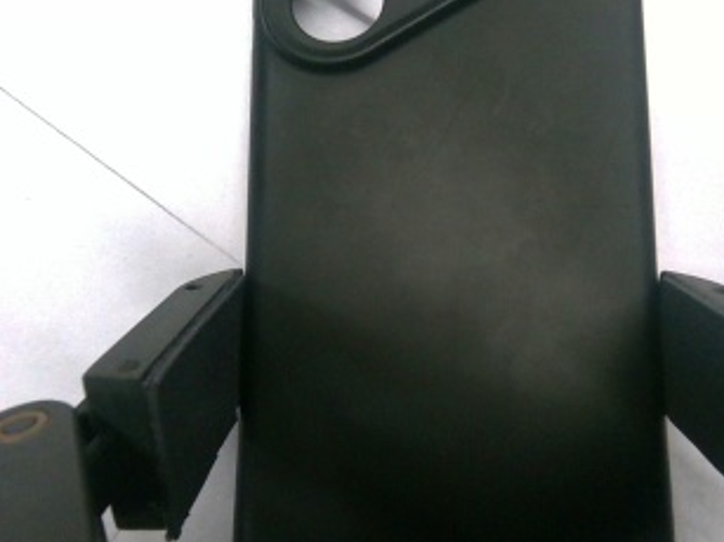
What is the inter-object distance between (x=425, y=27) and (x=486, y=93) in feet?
0.05

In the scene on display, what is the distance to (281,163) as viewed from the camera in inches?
3.31

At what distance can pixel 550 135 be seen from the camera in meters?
0.08

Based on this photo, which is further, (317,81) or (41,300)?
(41,300)

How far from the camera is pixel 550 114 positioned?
0.08 metres

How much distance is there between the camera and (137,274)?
10.8 cm

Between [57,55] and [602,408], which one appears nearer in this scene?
[602,408]

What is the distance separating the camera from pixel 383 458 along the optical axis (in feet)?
0.26

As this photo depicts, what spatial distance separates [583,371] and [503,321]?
0.052 ft

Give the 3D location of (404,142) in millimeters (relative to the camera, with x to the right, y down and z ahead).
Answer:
(7, -21, 83)

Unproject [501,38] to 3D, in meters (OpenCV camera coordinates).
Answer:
(0.023, -0.038, 0.082)

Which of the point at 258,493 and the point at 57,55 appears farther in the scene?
the point at 57,55

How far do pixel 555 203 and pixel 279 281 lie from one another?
0.05m

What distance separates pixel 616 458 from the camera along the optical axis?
0.08 m

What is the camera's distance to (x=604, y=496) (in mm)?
79

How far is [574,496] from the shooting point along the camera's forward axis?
0.08m

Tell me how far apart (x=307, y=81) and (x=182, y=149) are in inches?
1.49

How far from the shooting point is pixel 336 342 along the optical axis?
8.1cm

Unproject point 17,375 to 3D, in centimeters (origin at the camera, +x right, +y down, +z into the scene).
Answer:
(-6.9, 2.1, 10.8)

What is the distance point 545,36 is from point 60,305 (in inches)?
4.15

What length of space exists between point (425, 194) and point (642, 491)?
5.9cm
